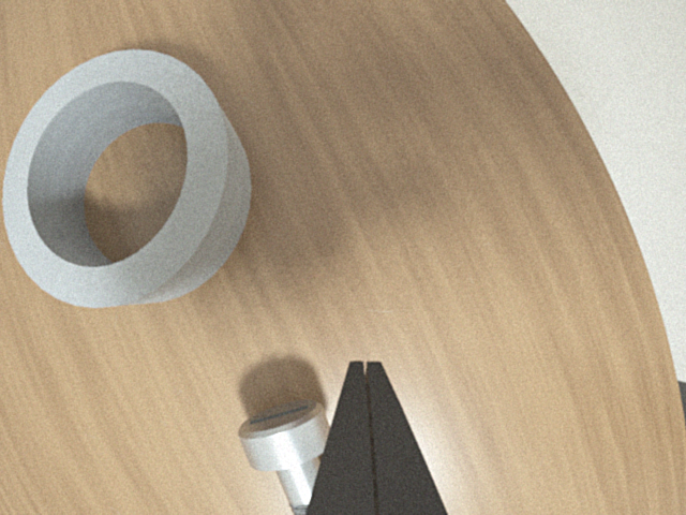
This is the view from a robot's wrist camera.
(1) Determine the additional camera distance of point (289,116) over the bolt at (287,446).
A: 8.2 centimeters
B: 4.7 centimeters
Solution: B
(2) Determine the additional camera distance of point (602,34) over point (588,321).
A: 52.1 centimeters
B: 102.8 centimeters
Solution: B
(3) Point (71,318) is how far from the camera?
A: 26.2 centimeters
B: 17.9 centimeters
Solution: B
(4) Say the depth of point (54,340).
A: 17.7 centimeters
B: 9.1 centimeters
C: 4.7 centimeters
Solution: A
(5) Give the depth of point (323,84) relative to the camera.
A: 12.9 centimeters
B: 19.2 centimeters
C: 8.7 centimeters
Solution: B
